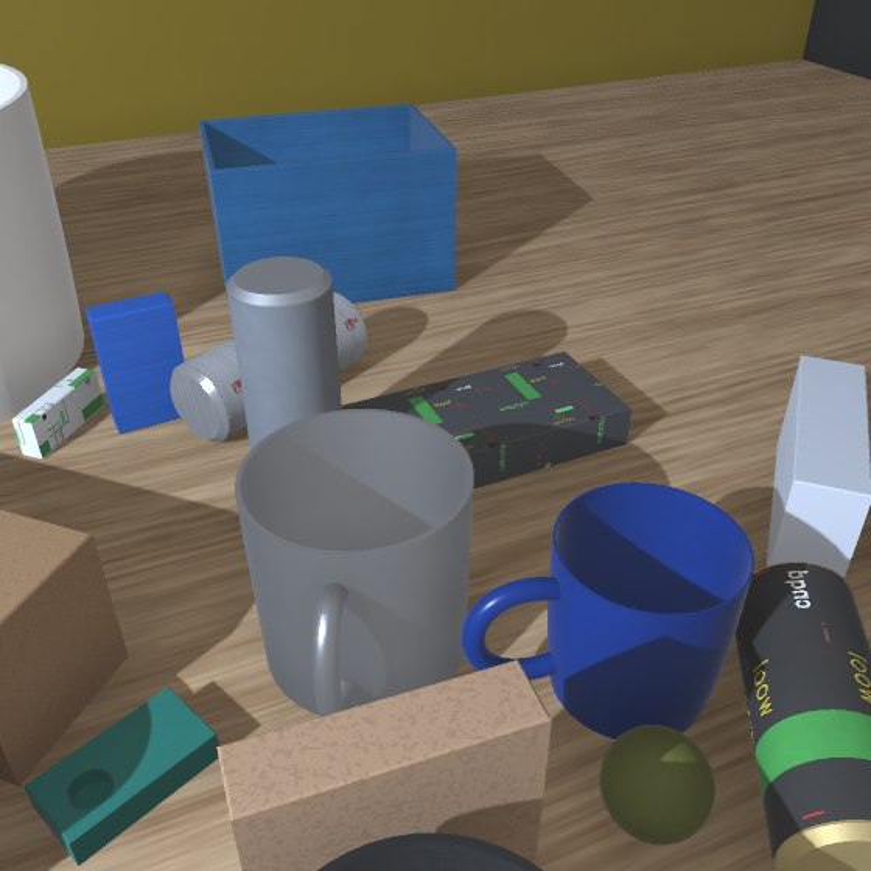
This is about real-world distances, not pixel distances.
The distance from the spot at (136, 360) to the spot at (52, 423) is 65 mm.
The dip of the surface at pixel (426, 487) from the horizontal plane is 89°.
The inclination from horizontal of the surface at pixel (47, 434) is 90°.
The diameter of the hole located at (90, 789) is 18 mm.
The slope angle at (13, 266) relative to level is 89°.
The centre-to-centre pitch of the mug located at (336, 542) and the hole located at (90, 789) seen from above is 135 mm.
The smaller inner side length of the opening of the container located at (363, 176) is 124 mm.
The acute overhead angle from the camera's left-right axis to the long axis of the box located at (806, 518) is 70°.
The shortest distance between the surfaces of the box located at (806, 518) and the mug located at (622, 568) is 64 mm.
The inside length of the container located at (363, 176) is 175 mm.
